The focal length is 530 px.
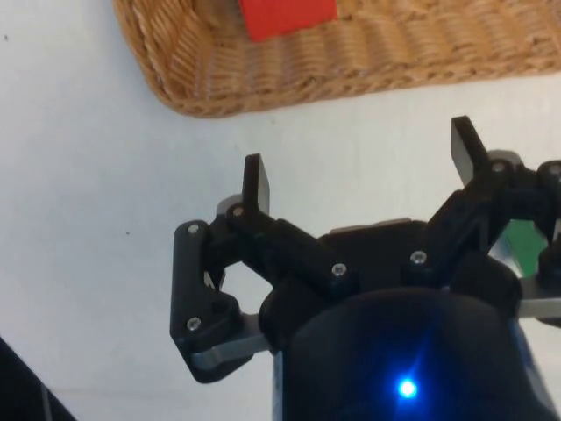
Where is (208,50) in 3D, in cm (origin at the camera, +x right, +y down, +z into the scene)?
(-4.8, -10.9, 34.5)

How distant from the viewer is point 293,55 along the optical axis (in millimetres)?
343

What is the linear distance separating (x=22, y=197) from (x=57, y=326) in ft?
0.558

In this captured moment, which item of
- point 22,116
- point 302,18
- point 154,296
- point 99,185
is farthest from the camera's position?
point 154,296

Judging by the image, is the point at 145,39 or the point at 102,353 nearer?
the point at 145,39

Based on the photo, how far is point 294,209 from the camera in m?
0.469

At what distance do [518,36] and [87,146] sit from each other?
1.027ft

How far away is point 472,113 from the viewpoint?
1.371 feet

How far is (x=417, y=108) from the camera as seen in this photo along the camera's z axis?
1.349 ft

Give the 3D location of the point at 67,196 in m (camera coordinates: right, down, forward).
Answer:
(-0.176, -0.020, 0.441)

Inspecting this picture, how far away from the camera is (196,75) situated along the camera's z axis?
0.336 metres

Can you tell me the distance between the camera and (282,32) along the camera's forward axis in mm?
294

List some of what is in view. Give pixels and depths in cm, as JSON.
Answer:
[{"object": "basket", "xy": [289, 74], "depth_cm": 33.6}]

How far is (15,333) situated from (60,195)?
0.199 m

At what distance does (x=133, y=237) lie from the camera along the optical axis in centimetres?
47.7

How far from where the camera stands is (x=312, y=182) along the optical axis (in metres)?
0.451

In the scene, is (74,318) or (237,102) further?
(74,318)

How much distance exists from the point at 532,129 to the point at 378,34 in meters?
0.172
